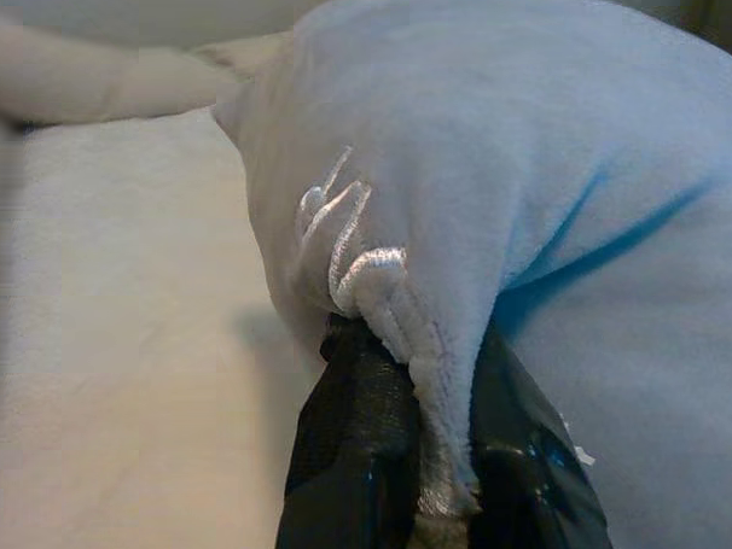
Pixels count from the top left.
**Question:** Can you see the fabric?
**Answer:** yes

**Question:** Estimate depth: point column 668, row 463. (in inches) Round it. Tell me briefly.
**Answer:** That's 3 inches.

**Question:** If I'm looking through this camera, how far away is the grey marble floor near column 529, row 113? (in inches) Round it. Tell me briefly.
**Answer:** I can't see the grey marble floor here.

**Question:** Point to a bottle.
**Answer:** The camera can't see the bottle from here.

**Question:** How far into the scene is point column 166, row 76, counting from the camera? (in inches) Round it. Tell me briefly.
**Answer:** Around 39 inches.

